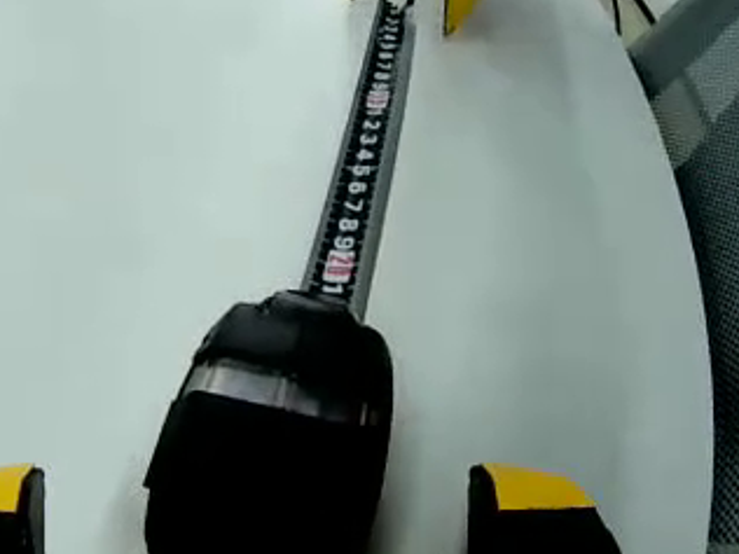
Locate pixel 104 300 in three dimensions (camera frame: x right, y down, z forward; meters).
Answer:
(-0.107, 0.011, 0.181)

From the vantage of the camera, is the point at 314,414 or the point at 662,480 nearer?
the point at 314,414

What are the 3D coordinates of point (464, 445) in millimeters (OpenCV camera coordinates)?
(38, 64, 179)

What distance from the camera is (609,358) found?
20.7cm

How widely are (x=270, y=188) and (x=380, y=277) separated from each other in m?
0.066

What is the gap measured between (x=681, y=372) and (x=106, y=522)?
25.9 cm

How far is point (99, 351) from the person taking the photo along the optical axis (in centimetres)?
17.0

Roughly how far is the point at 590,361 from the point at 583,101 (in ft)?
0.599

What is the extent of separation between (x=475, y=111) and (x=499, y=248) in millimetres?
94

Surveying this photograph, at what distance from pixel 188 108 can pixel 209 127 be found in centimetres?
2.0

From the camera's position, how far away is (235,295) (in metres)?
0.193

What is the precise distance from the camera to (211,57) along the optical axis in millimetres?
265

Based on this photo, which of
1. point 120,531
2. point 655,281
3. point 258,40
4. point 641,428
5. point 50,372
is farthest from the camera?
point 258,40

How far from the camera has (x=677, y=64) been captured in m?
0.312

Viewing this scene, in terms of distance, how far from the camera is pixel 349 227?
0.204 m

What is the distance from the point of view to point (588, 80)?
0.312 metres

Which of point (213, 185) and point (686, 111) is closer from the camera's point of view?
point (213, 185)

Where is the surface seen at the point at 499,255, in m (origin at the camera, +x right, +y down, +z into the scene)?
(0.060, -0.009, 0.223)

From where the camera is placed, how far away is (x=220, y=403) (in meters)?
0.080

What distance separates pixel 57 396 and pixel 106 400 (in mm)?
21

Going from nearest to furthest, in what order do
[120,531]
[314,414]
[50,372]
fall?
[314,414] < [120,531] < [50,372]

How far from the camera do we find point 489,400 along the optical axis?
0.189 meters

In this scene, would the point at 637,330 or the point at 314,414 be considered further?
the point at 637,330
